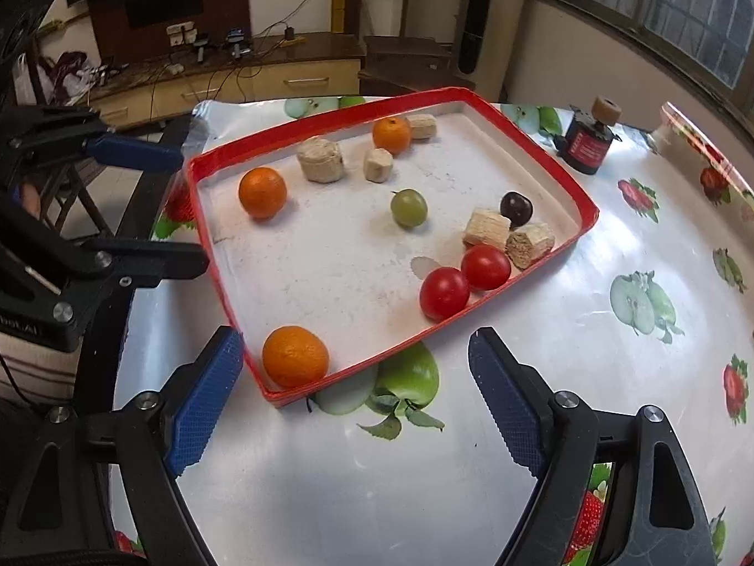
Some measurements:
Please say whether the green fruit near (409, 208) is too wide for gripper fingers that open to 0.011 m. yes
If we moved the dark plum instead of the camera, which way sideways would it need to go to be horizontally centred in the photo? left
